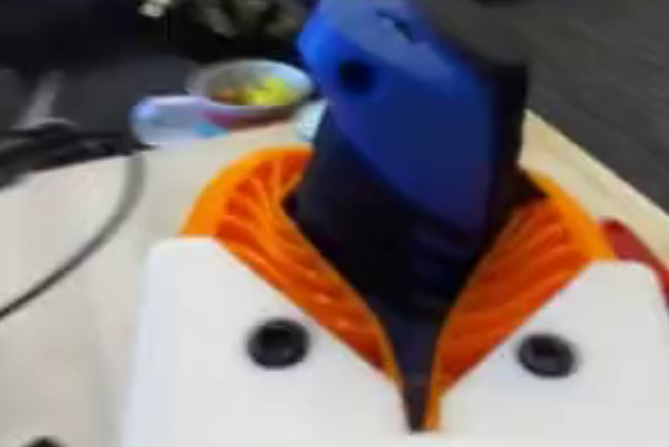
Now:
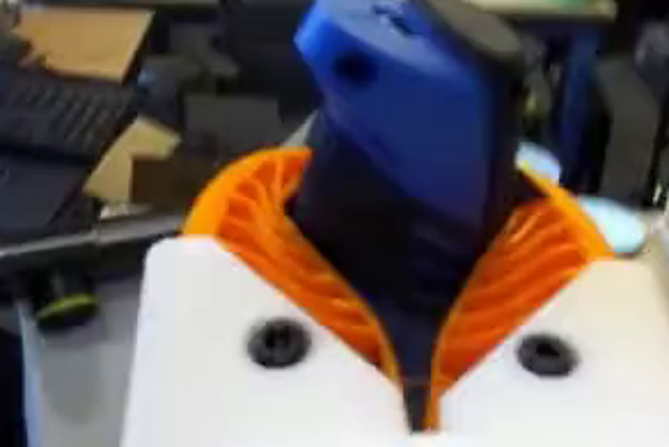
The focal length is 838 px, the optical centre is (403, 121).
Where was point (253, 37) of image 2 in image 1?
out of view
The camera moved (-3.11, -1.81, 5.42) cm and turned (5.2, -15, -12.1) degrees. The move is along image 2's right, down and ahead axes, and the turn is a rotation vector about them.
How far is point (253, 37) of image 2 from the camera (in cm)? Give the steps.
Match in image 1: out of view, so can't triangulate
Depth: about 210.7 cm
